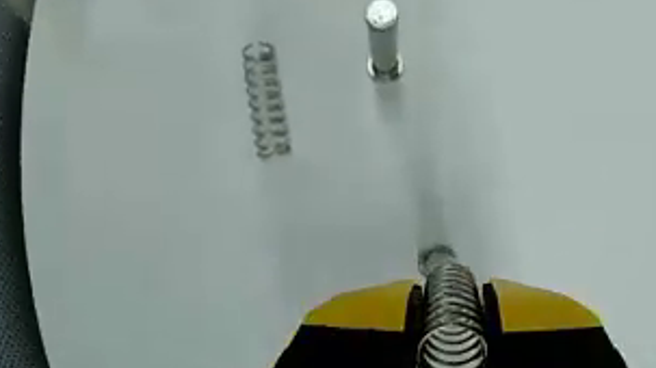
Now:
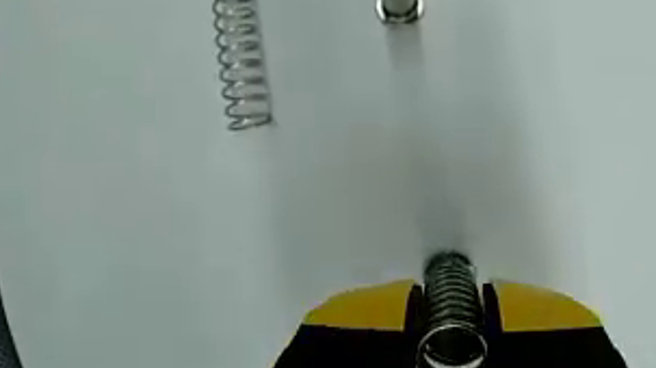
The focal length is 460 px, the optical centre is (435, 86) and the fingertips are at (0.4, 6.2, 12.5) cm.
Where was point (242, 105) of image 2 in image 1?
[268, 138]
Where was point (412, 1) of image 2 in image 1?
[394, 62]
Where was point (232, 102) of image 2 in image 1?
[259, 136]
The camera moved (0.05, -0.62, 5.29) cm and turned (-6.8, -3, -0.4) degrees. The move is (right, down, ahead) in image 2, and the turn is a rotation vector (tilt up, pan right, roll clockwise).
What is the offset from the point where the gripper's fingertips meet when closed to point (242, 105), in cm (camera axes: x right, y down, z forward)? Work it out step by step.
Same point in image 1: (268, 138)
Lens distortion: small
Without the rotation = (268, 138) rotated by (6.8, 3, 0.4) degrees = (296, 82)
Parallax in x = 296 - 242 = 54 px
Pixels from centre = 296 - 435 = -139 px
Depth = (focal length * move right - pixels from centre * move ahead) / parallax = (460 * 0.05 - (-139) * 5.29) / 54 = (23 - (-735.31)) / 54 = 758.31 / 54 = 14.0 cm
Right of the camera ≈ -6.3 cm
Down from the camera ≈ 0.6 cm
Offset = (right, down, depth) - fingertips = (-6.3, 0.6, 14.0) - (0.4, 6.2, 12.5) = (-6.7, -5.6, 1.5) cm
Would the fingertips close on that exact spot? no
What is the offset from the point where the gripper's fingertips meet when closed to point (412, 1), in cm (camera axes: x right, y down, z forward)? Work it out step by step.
Same point in image 1: (394, 62)
Lens distortion: small
Without the rotation = (394, 62) rotated by (6.8, 3, 0.4) degrees = (418, 7)
Parallax in x = 418 - 412 = 6 px, too small to triangulate
Depth by eye ≈ 14.3 cm
Right of the camera = (x - centre x) * depth / focal length = (412 - 435) * 14.3 / 460 = -0.7 cm
Down from the camera = (y - centre y) * depth / focal length = (1 - 86) * 14.3 / 460 = -2.6 cm
Offset = (right, down, depth) - fingertips = (-0.7, -2.6, 14.3) - (0.4, 6.2, 12.5) = (-1.1, -8.8, 1.8) cm
Would the fingertips close on that exact spot? no
